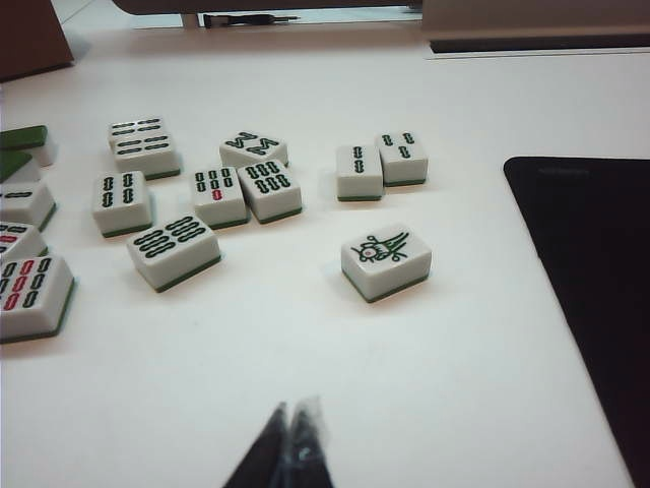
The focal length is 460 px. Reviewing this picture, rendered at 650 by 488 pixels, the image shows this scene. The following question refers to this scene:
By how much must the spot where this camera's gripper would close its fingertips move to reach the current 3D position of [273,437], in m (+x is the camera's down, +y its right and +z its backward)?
(-0.002, -0.002, 0.009)

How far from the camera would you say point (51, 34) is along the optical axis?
53.2 centimetres

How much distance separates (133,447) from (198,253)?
11.1cm

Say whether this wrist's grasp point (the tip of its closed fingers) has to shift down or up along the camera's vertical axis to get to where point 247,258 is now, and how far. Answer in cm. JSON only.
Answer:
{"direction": "up", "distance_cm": 2.9}

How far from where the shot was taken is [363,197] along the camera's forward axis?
0.333 m

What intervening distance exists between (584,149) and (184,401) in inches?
13.99

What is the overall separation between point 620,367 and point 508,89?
0.339 m

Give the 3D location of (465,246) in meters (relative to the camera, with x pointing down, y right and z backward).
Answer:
(0.001, 0.084, -0.295)

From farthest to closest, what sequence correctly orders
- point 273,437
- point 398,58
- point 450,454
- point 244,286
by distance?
point 398,58 → point 244,286 → point 450,454 → point 273,437

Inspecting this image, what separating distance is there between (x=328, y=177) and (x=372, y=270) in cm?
13.3

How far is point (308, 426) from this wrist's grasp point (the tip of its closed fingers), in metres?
0.120

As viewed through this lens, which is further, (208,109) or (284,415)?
(208,109)

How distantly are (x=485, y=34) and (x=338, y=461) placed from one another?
603mm

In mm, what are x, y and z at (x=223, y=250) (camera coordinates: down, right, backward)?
(3, -71, -298)

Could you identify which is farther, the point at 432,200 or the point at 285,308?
the point at 432,200

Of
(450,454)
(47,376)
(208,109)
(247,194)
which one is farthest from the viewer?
(208,109)

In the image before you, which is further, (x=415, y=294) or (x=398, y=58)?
(x=398, y=58)

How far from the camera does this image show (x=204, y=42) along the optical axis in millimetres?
619

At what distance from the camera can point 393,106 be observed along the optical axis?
17.98 inches

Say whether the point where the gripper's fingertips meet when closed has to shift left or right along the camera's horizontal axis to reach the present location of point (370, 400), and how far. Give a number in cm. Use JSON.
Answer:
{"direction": "right", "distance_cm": 2.6}

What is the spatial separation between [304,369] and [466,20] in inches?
22.33

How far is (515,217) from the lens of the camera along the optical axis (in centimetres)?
31.7

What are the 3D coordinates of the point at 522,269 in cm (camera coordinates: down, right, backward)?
(1.5, 11.3, -27.8)

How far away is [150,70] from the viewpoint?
1.788ft

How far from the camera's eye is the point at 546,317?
250 mm

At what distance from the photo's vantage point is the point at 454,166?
369mm

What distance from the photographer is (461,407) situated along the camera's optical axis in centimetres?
21.2
